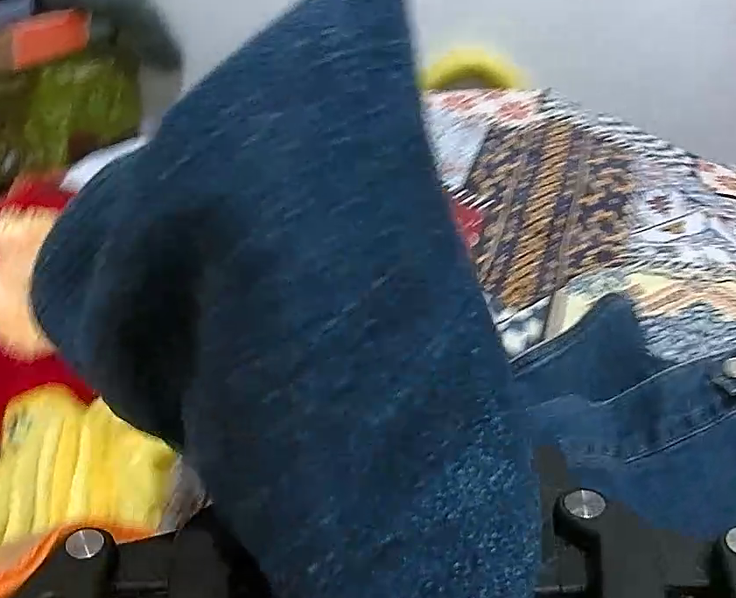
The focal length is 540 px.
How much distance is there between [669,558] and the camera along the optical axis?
0.07 meters

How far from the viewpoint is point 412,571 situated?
6.5cm

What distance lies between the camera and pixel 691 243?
49.3 centimetres

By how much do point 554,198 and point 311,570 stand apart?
20.87 inches

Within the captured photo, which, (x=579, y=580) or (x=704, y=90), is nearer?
(x=579, y=580)

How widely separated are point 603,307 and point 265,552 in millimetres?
317

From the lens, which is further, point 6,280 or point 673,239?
point 673,239

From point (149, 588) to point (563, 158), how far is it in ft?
1.97

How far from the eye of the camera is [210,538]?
0.07 metres

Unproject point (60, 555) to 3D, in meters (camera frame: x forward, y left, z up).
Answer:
(0.067, 0.048, -0.040)

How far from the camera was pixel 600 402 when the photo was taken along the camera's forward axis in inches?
11.59

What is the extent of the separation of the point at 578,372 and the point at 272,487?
28.0cm

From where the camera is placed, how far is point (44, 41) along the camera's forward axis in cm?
102.5

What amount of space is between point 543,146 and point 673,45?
0.96 metres

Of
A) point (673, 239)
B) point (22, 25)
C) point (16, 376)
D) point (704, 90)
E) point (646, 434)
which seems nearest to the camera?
point (646, 434)

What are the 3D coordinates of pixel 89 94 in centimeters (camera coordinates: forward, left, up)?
(125.6, 77.4, 54.0)

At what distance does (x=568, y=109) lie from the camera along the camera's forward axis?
655mm

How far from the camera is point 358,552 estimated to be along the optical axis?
2.60 inches

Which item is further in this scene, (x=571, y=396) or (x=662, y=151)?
(x=662, y=151)

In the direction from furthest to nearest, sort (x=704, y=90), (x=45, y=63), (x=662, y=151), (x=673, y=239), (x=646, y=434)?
1. (x=704, y=90)
2. (x=45, y=63)
3. (x=662, y=151)
4. (x=673, y=239)
5. (x=646, y=434)

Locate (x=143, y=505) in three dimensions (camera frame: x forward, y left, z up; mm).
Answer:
(263, 125, -114)

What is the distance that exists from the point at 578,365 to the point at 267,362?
0.29 metres

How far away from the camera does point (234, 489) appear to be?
0.239 ft
